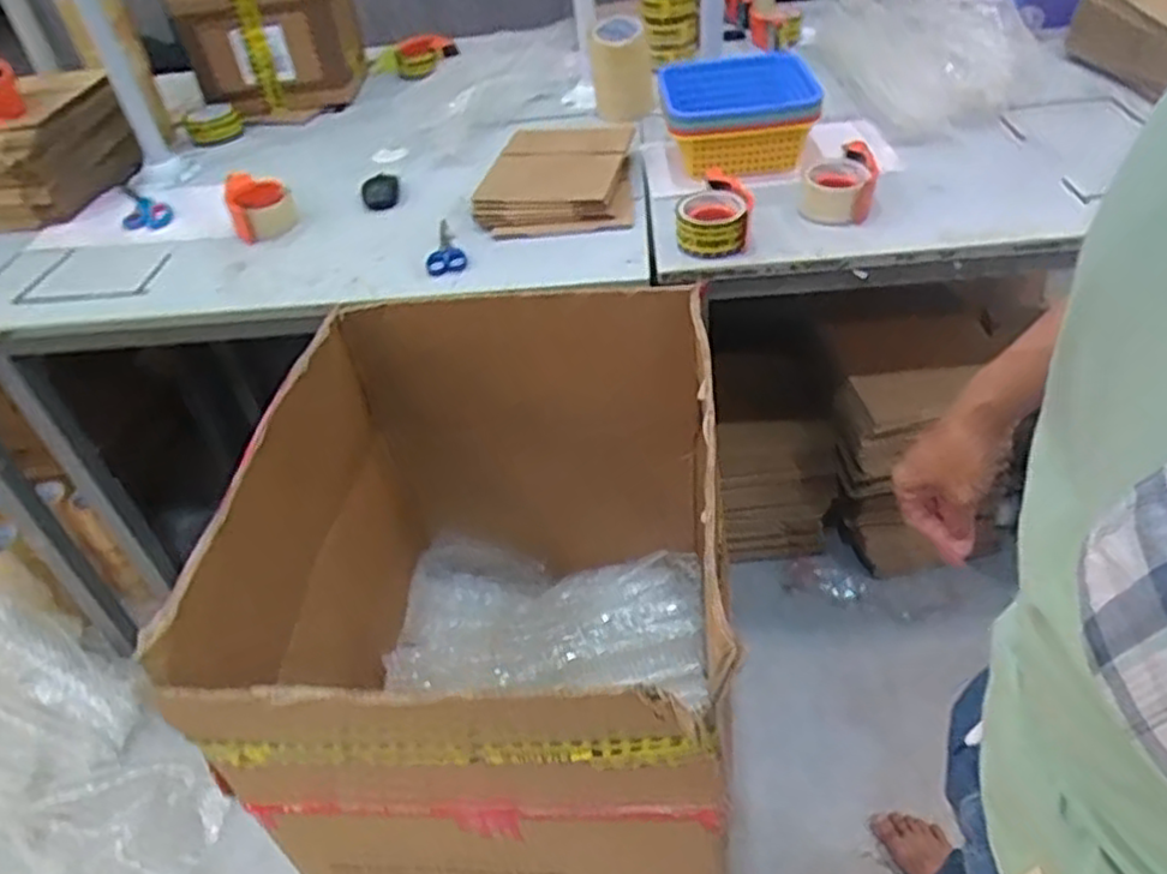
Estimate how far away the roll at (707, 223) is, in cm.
108.5
